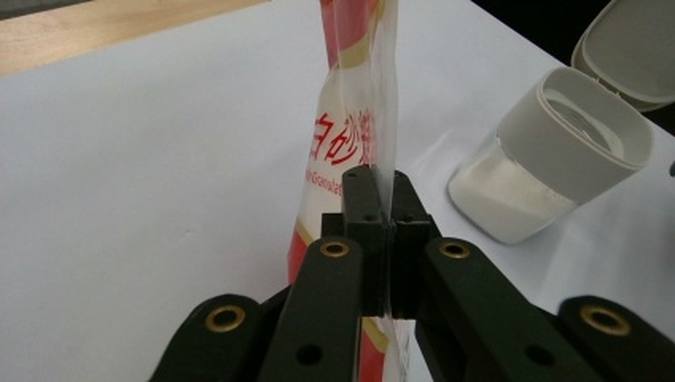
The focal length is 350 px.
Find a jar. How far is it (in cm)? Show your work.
Position in the image: (550, 159)
Endpoints: (505, 117), (588, 201)
Apparent span = sqrt((588 - 505)^2 + (201 - 117)^2) = 118 px
Physical span ≈ 7.0 cm
Depth = focal length * physical span / apparent span = 350 * 7.0 / 118 = 20.8 cm
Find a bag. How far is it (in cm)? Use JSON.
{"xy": [351, 120], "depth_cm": 14.2}
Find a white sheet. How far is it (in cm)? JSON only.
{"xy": [159, 174], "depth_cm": 21.5}
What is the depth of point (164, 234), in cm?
19.5
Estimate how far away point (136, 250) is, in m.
0.186
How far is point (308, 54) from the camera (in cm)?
32.5
